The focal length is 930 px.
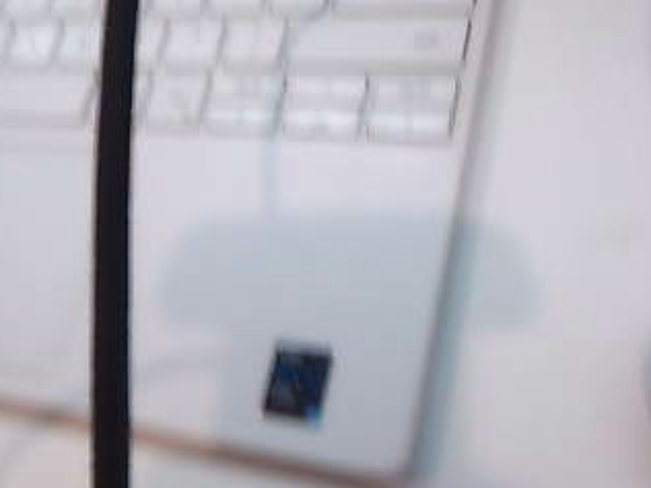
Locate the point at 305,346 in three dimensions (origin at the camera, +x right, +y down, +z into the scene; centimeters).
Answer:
(-0.5, 2.4, 22.0)

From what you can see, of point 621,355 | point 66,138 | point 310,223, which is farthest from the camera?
point 66,138

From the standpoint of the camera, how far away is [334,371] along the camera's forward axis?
21.6 centimetres

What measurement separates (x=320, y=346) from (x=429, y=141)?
0.188 feet

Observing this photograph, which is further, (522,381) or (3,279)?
(3,279)

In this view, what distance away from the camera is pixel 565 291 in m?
0.216

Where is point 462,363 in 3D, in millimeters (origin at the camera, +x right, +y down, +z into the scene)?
(30, 26, 216)

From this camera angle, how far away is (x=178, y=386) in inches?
8.89

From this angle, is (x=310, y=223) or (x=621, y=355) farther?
(x=310, y=223)

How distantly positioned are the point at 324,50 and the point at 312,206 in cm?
4.6

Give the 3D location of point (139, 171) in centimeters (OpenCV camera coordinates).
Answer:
(-5.1, -2.0, 25.4)

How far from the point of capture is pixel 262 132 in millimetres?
247

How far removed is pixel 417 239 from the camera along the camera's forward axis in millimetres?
223

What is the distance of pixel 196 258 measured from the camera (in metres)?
0.238

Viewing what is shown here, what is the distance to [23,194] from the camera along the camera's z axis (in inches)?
10.34

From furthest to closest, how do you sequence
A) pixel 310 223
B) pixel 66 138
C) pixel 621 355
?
pixel 66 138, pixel 310 223, pixel 621 355

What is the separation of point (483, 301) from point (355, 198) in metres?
0.039

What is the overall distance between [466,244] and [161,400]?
0.268 ft

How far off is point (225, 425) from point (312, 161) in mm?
69

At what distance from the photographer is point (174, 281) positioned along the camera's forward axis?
0.237m

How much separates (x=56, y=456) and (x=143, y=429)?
0.081 feet

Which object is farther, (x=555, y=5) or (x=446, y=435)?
(x=555, y=5)

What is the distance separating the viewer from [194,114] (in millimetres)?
256
